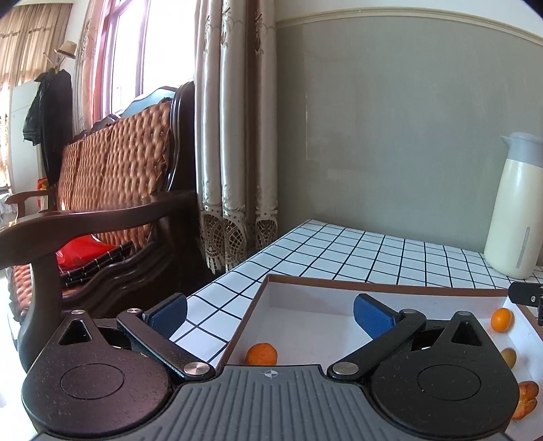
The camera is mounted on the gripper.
box pixel: [258, 299]
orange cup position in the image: no orange cup in this image
